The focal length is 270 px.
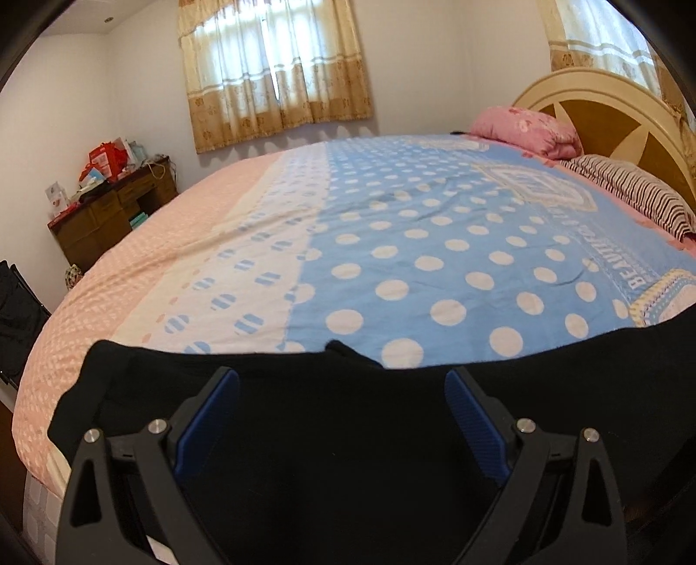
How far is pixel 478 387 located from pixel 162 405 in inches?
7.65

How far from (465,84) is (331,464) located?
2.628m

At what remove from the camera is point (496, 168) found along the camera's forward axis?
56.5 centimetres

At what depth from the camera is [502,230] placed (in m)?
0.309

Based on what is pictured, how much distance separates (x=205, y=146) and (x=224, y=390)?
244.2cm

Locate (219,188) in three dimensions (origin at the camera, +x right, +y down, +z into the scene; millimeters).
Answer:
(-385, -345, 740)

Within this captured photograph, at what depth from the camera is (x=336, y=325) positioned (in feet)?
0.722

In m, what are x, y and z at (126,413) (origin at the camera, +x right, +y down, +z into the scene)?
(-0.159, 0.088, 0.137)

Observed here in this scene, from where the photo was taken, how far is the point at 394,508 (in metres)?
0.101

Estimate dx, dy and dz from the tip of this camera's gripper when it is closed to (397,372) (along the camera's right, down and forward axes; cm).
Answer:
(3.6, 1.3, 2.9)

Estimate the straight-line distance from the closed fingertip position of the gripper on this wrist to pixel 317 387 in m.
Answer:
0.038

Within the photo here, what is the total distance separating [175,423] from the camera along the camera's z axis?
2.55 inches

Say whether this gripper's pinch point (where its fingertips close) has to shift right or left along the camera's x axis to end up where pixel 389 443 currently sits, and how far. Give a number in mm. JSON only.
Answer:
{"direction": "right", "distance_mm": 27}

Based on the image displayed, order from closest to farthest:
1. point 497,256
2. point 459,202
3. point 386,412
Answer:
point 386,412, point 497,256, point 459,202

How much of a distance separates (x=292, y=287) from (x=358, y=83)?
2.144 m

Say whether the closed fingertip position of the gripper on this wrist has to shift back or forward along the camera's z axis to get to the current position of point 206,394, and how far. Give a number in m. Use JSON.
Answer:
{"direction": "back", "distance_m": 0.047}

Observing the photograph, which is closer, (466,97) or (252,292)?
(252,292)

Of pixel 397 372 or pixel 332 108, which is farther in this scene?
pixel 332 108

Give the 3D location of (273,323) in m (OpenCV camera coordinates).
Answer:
(-0.059, 0.024, 0.230)

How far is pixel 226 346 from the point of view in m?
0.214

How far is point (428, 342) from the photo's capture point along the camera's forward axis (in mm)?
194

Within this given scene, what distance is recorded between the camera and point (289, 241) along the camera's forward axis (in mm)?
349

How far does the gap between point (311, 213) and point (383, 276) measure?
0.214 meters

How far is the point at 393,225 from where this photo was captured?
35.0 cm

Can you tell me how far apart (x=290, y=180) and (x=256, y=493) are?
65.8 centimetres

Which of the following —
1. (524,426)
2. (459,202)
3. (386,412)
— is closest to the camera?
(524,426)

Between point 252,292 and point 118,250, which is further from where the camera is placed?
point 118,250
